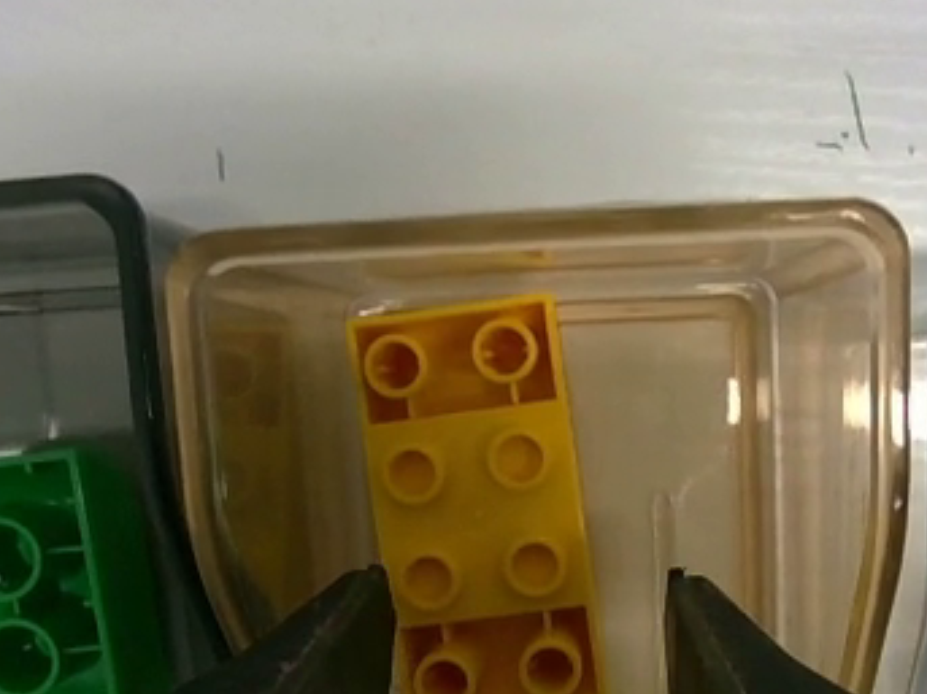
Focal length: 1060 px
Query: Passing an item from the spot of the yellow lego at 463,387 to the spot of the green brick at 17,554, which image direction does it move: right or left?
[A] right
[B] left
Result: [B]
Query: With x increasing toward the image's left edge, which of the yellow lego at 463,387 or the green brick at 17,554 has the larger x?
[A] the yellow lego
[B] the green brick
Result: [B]
